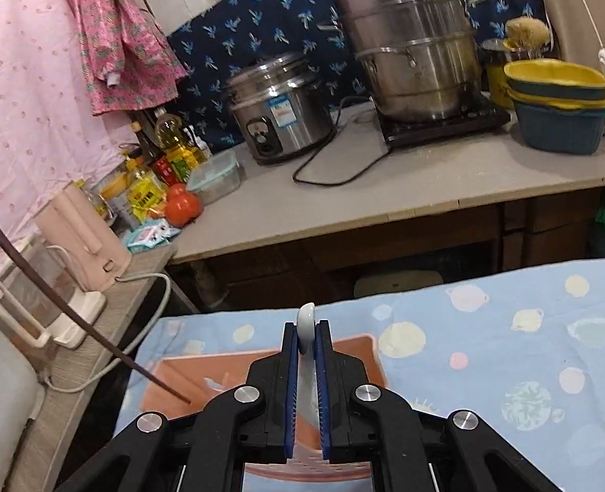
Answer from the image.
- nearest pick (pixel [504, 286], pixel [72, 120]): pixel [504, 286]
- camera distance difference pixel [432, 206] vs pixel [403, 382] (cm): 16.6
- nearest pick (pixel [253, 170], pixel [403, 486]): pixel [403, 486]
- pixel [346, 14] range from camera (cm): 50.8
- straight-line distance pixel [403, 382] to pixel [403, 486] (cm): 28.0
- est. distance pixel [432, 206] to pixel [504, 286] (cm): 17.9
